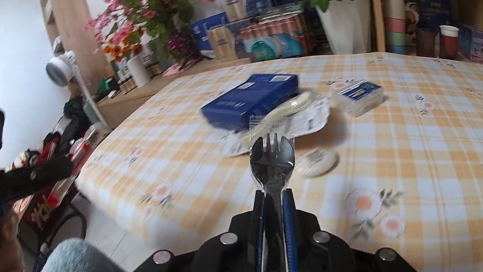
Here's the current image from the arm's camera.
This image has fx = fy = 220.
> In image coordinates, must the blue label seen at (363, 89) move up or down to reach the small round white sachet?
Down
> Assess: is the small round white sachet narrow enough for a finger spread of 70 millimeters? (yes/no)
Yes
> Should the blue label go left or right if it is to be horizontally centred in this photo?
Left
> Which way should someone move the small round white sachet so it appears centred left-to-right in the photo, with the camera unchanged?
Left
